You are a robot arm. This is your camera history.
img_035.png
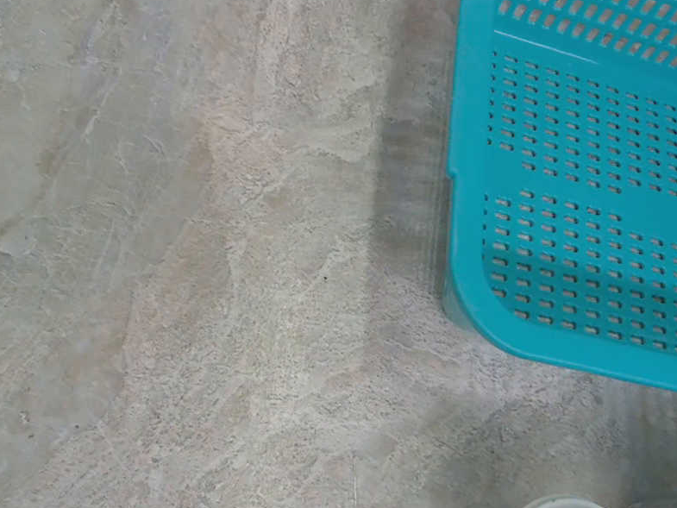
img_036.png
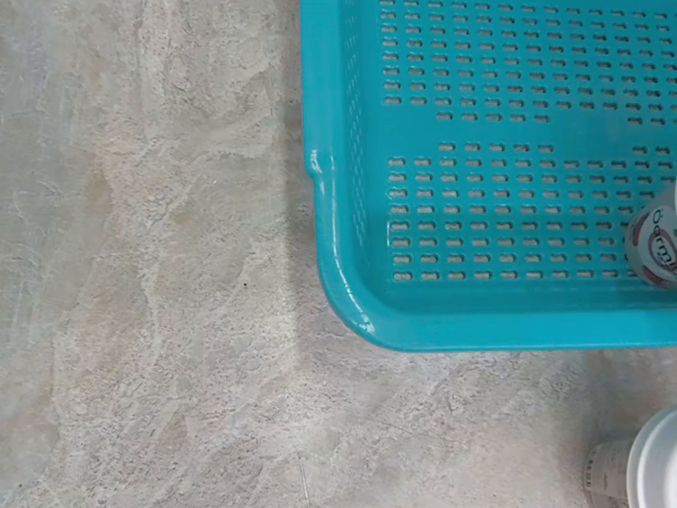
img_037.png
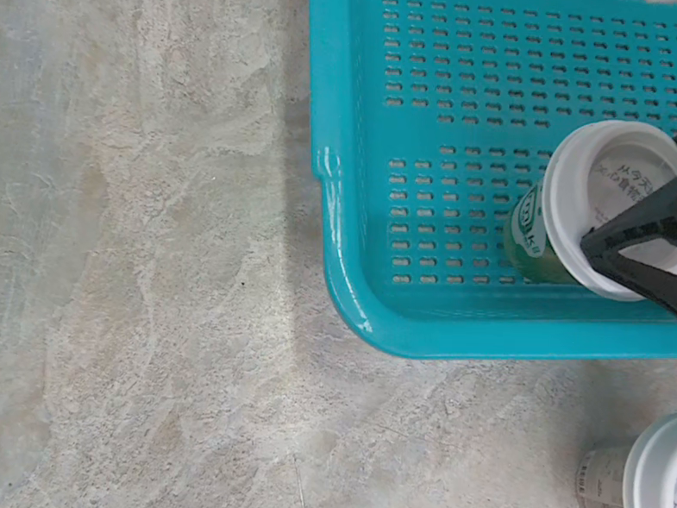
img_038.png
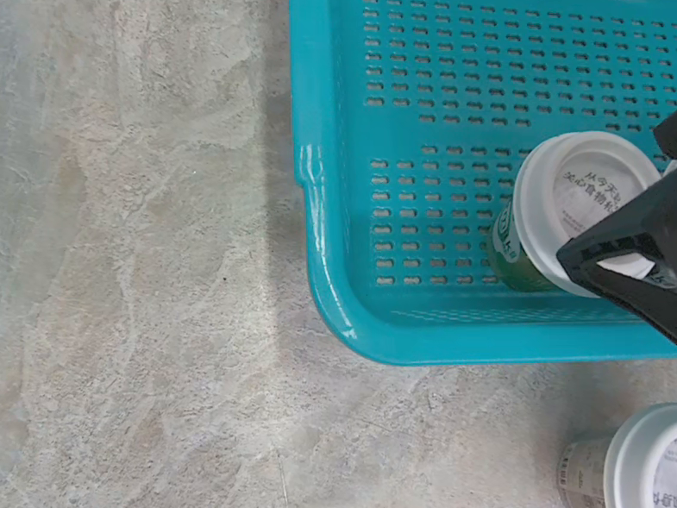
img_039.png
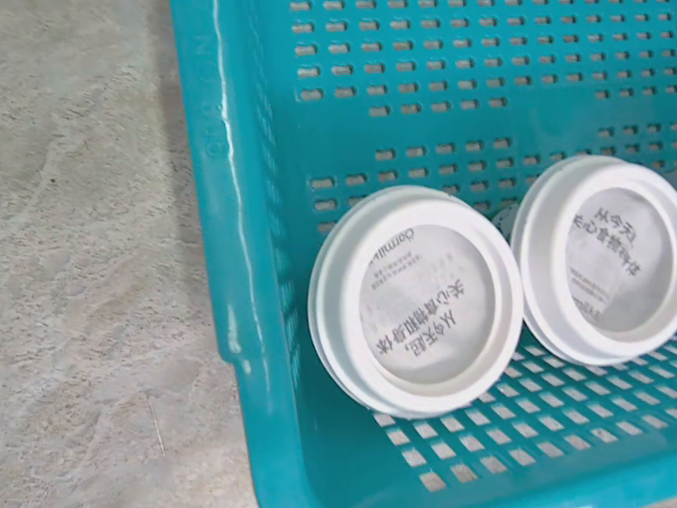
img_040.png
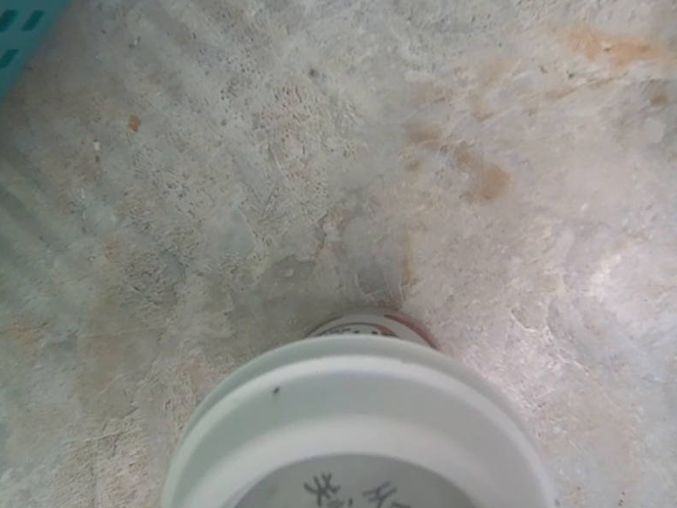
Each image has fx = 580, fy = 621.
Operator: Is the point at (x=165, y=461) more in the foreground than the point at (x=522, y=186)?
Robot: no
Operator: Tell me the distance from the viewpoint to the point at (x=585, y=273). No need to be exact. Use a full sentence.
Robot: Looking through the camera, the point at (x=585, y=273) is about 15 cm away.
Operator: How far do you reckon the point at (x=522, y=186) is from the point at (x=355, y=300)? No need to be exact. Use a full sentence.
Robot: Between the point at (x=522, y=186) and the point at (x=355, y=300), the distance is 5 cm.
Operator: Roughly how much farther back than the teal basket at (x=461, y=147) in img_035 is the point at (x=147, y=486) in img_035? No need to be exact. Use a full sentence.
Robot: The point at (x=147, y=486) in img_035 is more remote from the camera than the teal basket at (x=461, y=147) in img_035 by 4 cm.
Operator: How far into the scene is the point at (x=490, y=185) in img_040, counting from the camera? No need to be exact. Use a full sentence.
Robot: In camera coordinates, the point at (x=490, y=185) in img_040 has a depth of 15 cm.
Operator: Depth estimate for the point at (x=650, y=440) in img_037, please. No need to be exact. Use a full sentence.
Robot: From the lens, the point at (x=650, y=440) in img_037 is about 24 cm away.
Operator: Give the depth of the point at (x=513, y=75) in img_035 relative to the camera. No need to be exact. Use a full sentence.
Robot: The picture puts the point at (x=513, y=75) in img_035 at a depth of 37 cm.
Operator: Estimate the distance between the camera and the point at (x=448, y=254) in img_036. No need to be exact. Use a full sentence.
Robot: Judging by eye, the point at (x=448, y=254) in img_036 is 31 cm from the camera.
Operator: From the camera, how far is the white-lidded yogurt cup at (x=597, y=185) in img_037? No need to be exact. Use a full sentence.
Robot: The white-lidded yogurt cup at (x=597, y=185) in img_037 appears at a camera distance of 25 cm.
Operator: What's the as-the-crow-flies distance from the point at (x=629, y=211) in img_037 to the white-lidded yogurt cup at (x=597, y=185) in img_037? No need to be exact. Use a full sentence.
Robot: The estimated distance from the white-lidded yogurt cup at (x=597, y=185) in img_037 to the point at (x=629, y=211) in img_037 is 4 cm.
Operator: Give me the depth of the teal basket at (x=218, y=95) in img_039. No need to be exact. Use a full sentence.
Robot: The teal basket at (x=218, y=95) in img_039 has a depth from the camera of 14 cm.
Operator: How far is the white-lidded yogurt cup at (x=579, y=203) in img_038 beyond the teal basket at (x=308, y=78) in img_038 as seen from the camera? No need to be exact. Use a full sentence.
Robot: The white-lidded yogurt cup at (x=579, y=203) in img_038 is more remote from the camera than the teal basket at (x=308, y=78) in img_038 by 4 cm.
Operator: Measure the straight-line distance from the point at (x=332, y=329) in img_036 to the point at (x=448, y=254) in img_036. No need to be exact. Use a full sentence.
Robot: Going straight from the point at (x=332, y=329) in img_036 to the point at (x=448, y=254) in img_036 covers 7 cm.
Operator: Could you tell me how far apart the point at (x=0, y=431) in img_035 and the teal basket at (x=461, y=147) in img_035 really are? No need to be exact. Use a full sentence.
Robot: The segment joining the point at (x=0, y=431) in img_035 and the teal basket at (x=461, y=147) in img_035 has a length of 23 cm.
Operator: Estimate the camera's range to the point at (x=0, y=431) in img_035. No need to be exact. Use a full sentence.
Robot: In camera coordinates, the point at (x=0, y=431) in img_035 has a depth of 26 cm.
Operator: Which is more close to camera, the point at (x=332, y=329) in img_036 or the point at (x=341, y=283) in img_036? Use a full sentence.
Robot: Between the point at (x=332, y=329) in img_036 and the point at (x=341, y=283) in img_036, the lens is nearest to the point at (x=341, y=283) in img_036.
